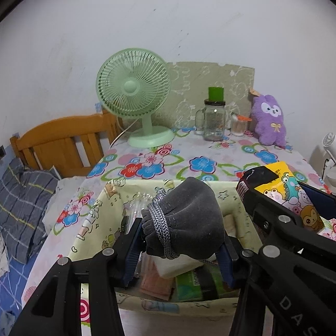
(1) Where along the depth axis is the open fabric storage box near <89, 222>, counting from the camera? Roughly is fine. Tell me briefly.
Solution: 16 centimetres from the camera.
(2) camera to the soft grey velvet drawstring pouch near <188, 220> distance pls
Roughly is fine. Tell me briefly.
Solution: Looks like 9 centimetres.
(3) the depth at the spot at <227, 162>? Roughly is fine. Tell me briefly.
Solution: Looks like 42 centimetres.
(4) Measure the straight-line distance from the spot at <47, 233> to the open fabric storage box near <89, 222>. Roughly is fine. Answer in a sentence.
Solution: They're about 69 centimetres apart.
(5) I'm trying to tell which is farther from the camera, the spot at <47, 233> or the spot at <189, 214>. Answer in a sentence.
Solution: The farther one is the spot at <47, 233>.
